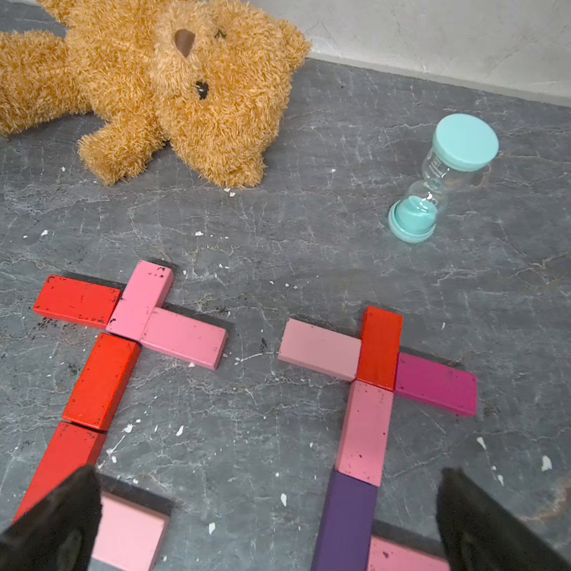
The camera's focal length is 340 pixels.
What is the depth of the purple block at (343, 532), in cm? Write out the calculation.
Actual size ≈ 3.3 cm
Opposite edges: (319, 528), (371, 538)
Size in the image = √((371 − 319)² + (538 − 528)²) = 53 px
Depth = focal length × actual size ÷ size in the image = 340 × 3.3 ÷ 53 = 21.2 cm
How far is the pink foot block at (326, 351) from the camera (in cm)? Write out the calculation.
Actual size ≈ 6.0 cm
Opposite edges: (282, 338), (358, 361)
Size in the image = √((358 − 282)² + (361 − 338)²) = 79 px
Depth = focal length × actual size ÷ size in the image = 340 × 6.0 ÷ 79 = 25.8 cm
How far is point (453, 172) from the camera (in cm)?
24.4
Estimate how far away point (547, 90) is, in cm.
42.5
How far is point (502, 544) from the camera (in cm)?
6.9
